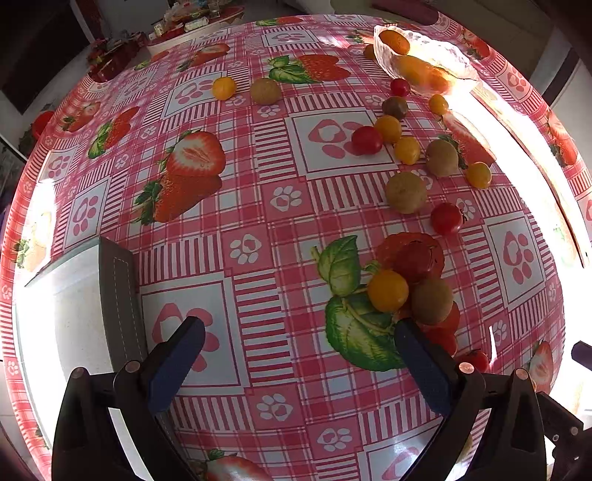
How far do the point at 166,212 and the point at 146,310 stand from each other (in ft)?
0.228

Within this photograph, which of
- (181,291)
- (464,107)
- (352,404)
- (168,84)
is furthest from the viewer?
(168,84)

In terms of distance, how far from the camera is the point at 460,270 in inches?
4.78

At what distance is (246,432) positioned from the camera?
101mm

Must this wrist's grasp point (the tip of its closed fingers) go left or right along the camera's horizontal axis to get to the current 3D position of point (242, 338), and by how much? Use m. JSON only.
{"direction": "left", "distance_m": 0.031}

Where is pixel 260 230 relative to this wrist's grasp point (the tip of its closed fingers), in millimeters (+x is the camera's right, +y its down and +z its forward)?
(-23, -48, 5)

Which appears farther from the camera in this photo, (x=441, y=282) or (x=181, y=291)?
(x=181, y=291)

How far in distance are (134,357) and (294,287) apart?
107 mm

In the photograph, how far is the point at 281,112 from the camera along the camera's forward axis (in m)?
0.166

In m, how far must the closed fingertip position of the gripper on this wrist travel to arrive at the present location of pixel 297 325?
0.013

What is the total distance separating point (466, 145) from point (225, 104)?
0.229 m

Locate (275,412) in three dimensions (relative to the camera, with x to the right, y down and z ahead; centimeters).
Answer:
(-1.3, 8.9, 10.5)

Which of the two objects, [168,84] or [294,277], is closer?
[294,277]

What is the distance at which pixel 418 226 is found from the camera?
13.1 centimetres

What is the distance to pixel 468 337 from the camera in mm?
109

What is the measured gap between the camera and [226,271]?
0.129 metres

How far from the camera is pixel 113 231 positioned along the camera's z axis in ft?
0.468

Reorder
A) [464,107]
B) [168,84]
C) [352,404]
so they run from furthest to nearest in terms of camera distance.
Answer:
[168,84]
[464,107]
[352,404]

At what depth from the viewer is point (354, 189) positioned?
14.0cm

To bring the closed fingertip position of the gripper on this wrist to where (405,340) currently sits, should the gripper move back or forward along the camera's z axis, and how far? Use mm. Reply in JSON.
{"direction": "back", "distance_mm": 37}

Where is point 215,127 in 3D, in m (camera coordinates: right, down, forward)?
(-0.070, -0.107, 0.165)

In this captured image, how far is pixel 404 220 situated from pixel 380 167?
43 mm

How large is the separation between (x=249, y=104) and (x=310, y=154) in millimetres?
87

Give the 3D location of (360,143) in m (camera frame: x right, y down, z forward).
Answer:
(0.042, -0.074, 0.138)

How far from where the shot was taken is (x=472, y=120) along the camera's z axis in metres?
0.163

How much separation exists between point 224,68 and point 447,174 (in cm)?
26.8
